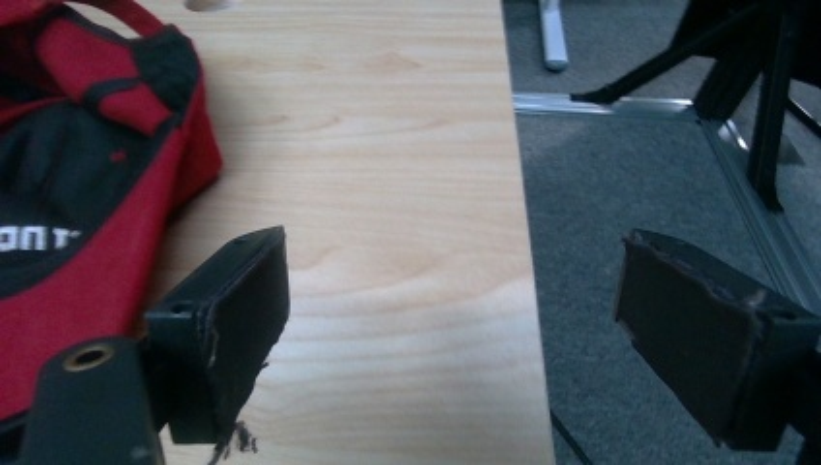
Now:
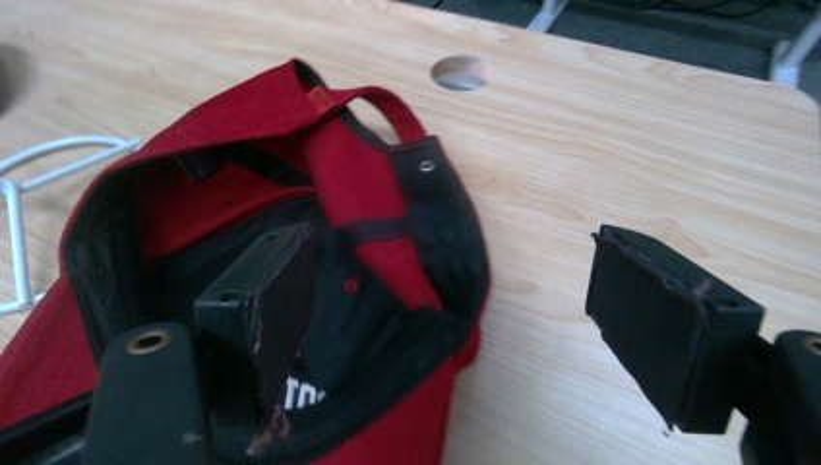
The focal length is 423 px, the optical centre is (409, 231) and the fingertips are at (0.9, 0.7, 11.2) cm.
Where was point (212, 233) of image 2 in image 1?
out of view
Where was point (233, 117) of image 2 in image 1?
out of view
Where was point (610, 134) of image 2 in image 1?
[344, 13]
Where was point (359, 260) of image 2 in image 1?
[104, 115]
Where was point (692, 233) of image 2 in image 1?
[408, 56]
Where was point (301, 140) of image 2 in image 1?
[32, 43]
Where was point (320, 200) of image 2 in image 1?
[58, 83]
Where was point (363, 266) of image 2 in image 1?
[110, 119]
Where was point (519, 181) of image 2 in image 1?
[270, 57]
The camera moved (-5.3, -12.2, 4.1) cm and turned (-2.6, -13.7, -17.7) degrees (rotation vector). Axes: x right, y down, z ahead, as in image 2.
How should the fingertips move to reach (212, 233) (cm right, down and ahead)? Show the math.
In image 1: out of view, so can't triangulate
Depth by eye ≈ 24.1 cm
Right of the camera ≈ -11.4 cm
Down from the camera ≈ 0.1 cm
Offset = (right, down, depth) - fingertips = (-11.4, 0.1, 24.1) - (0.9, 0.7, 11.2) = (-12.3, -0.6, 12.9) cm
Would closing now pinch that exact spot? no
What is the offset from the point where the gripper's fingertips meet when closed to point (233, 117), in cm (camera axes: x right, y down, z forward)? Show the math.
In image 1: out of view, so can't triangulate
Depth by eye ≈ 22.9 cm
Right of the camera = (x - centre x) × depth / focal length = (233 - 409) × 22.9 / 423 = -9.5 cm
Down from the camera = (y - centre y) × depth / focal length = (117 - 231) × 22.9 / 423 = -6.2 cm
Offset = (right, down, depth) - fingertips = (-9.5, -6.2, 22.9) - (0.9, 0.7, 11.2) = (-10.4, -6.9, 11.7) cm
Would closing now pinch that exact spot? no
